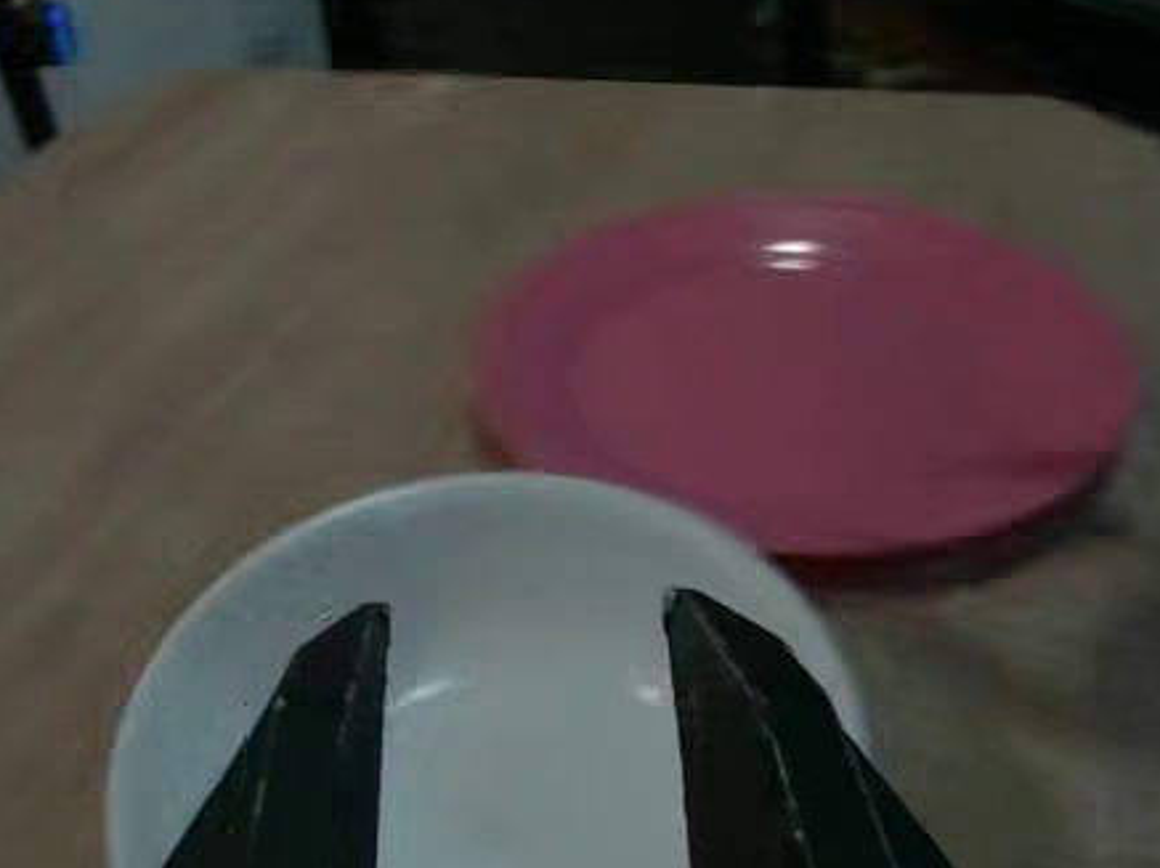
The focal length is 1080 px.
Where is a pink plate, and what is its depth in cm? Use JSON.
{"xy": [800, 364], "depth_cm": 35.4}
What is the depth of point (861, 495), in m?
0.296
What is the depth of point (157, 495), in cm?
35.4
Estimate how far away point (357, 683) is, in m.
0.091
